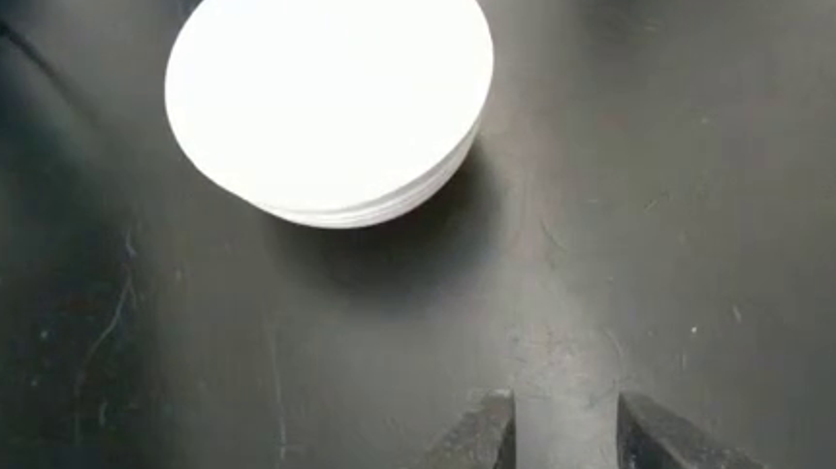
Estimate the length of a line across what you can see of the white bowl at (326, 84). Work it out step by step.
Real size ≈ 14.5 cm
Opposite edges: (165, 90), (489, 90)
Size in pixels = 489 − 165 = 324 px
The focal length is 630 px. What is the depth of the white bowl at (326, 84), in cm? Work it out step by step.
Depth = focal length × real size / size in pixels = 630 × 14.5 / 324 = 28.2 cm
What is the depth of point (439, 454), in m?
0.079
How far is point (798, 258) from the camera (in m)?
0.329
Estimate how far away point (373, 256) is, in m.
0.330
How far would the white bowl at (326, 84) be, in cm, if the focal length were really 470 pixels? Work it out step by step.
Depth = focal length × real size / size in pixels = 470 × 14.5 / 324 = 21.0 cm
